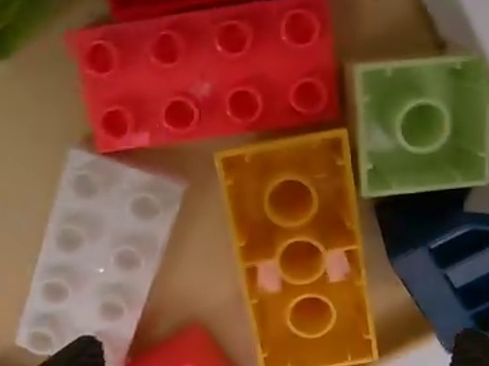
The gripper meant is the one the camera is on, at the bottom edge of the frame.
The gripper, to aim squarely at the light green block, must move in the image up.
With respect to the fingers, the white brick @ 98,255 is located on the left.
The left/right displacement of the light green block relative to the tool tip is 3.5 cm right.
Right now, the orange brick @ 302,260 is 4.3 cm from the gripper tips.
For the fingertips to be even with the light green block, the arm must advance 4.9 cm.
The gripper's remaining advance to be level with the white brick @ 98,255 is 4.9 cm.
